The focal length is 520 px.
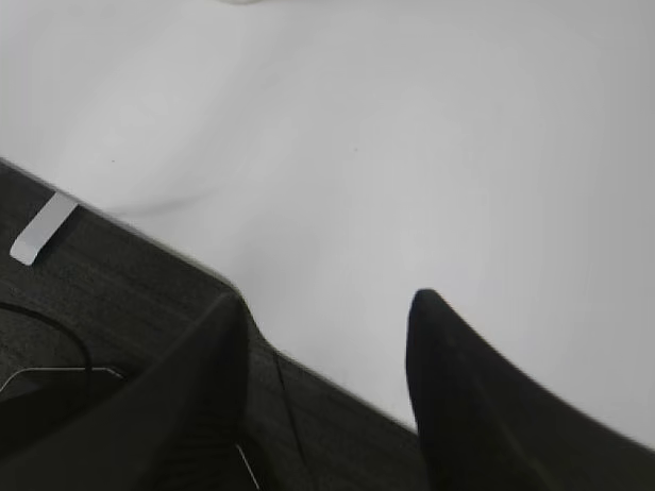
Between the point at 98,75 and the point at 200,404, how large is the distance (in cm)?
38.2

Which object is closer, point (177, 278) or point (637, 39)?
point (637, 39)

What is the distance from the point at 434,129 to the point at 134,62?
233 mm

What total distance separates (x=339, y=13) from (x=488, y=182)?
0.179 meters

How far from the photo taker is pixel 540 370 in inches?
11.62

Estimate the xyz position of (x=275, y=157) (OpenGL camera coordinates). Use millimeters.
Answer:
(-36, 61, -358)

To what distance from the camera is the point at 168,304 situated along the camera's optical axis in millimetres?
1237

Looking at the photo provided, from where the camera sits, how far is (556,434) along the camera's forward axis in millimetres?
68

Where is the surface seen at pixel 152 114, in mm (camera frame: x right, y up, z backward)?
(-127, 96, -380)

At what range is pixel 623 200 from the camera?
328 mm

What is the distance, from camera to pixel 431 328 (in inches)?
3.91

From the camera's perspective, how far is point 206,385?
88 millimetres

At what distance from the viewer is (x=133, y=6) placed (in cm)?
41.8

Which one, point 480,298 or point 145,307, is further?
point 145,307

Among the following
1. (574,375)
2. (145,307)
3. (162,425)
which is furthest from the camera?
(145,307)

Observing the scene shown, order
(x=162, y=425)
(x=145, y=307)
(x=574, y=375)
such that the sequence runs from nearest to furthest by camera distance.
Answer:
(x=162, y=425)
(x=574, y=375)
(x=145, y=307)

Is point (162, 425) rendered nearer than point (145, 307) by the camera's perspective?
Yes

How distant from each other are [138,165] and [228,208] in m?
0.076

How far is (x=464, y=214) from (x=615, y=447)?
27.6cm

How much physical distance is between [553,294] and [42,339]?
4.055 ft

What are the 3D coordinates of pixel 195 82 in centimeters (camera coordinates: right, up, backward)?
(-9.8, 12.2, -38.7)

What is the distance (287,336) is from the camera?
314mm

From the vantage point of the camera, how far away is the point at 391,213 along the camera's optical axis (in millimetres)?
337
